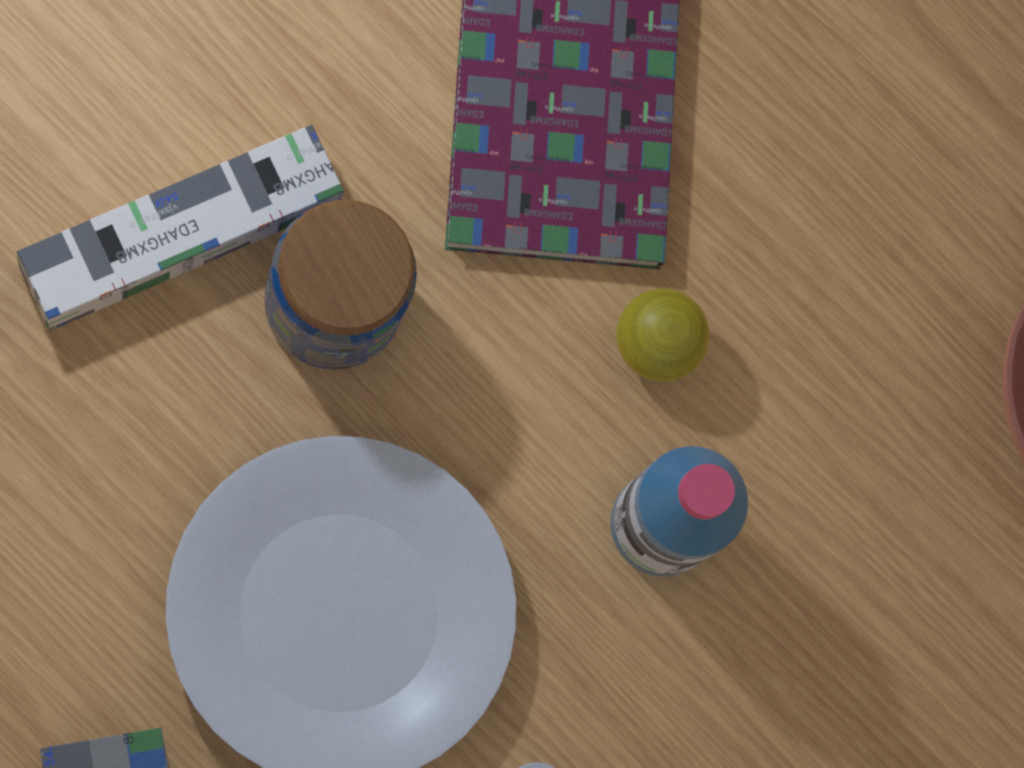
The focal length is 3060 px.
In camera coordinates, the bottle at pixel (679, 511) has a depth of 1.74 m.
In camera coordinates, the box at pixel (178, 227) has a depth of 1.82 m.
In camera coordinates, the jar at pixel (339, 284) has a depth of 1.75 m.
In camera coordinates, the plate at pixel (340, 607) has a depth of 1.83 m.
